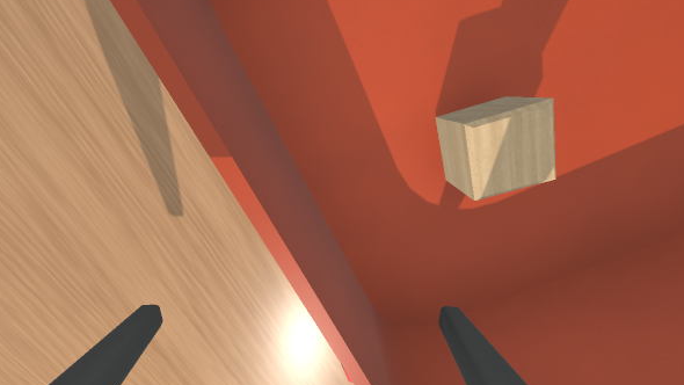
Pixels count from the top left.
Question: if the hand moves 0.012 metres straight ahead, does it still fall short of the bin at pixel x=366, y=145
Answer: Yes

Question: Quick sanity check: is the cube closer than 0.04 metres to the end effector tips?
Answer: No

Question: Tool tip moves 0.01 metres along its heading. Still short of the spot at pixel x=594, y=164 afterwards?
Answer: Yes

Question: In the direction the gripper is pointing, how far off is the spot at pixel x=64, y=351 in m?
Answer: Approx. 0.025 metres.

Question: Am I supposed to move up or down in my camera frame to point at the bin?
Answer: Head up to aim at the bin.

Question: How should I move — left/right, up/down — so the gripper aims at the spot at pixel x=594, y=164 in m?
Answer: Shift it 0.117 metres to the right and 0.051 metres up.

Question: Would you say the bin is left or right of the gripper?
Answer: Pretty sure it's right.

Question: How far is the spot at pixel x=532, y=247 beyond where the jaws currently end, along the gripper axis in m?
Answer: Around 0.026 metres forward.

